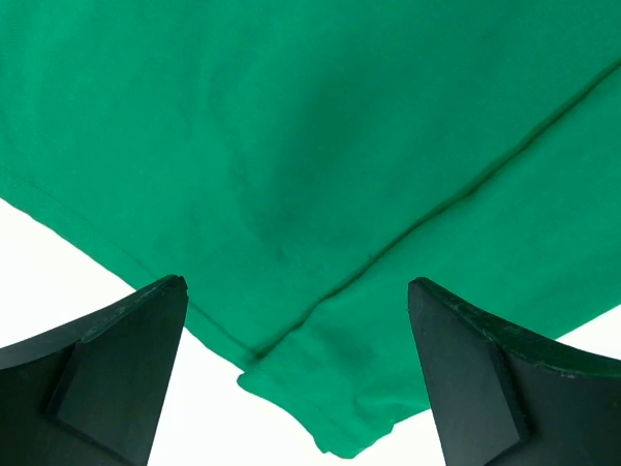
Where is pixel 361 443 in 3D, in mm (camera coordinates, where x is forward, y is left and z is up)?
(251, -32, -133)

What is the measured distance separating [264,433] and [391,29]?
0.28 m

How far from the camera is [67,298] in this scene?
0.28 m

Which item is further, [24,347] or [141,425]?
[141,425]

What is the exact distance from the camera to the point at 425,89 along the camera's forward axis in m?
0.17

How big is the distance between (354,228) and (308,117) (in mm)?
59

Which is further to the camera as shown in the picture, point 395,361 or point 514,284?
point 395,361

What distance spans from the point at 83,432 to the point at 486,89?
177 millimetres

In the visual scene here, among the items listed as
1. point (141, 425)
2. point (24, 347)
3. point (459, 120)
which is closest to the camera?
point (24, 347)

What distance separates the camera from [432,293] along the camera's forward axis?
12.0 cm

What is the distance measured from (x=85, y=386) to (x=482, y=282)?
180 mm

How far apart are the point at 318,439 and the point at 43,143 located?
0.783 feet

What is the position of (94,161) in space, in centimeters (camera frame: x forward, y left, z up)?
(21.8, 11.7, 3.9)

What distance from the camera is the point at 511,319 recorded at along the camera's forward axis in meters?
0.21

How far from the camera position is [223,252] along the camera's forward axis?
0.747ft

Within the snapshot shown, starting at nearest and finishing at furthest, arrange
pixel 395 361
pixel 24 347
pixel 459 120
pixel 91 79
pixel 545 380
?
1. pixel 545 380
2. pixel 24 347
3. pixel 459 120
4. pixel 91 79
5. pixel 395 361

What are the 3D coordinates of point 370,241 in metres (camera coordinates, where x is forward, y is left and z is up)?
(0.206, -0.031, -0.004)

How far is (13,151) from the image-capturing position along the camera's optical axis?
8.90 inches

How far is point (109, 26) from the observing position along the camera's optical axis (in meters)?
0.18

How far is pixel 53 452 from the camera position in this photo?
0.243ft

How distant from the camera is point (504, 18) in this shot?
0.15 meters

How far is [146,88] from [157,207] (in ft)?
0.20
